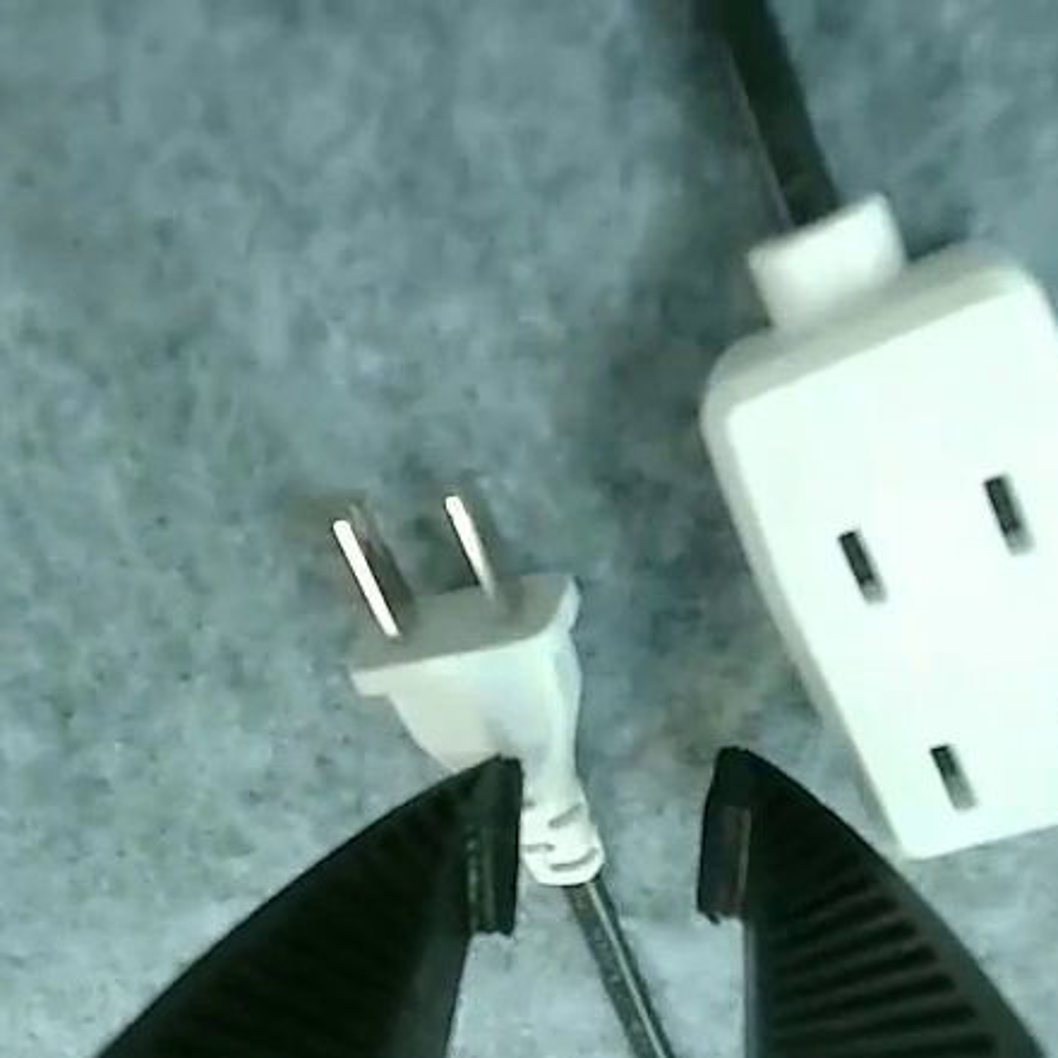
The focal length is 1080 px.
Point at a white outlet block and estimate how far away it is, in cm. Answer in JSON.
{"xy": [953, 540], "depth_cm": 9.0}
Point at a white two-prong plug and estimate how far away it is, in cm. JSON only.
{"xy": [473, 675], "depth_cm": 11.4}
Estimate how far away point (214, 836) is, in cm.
14.0
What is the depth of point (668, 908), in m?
0.132
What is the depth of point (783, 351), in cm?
8.9
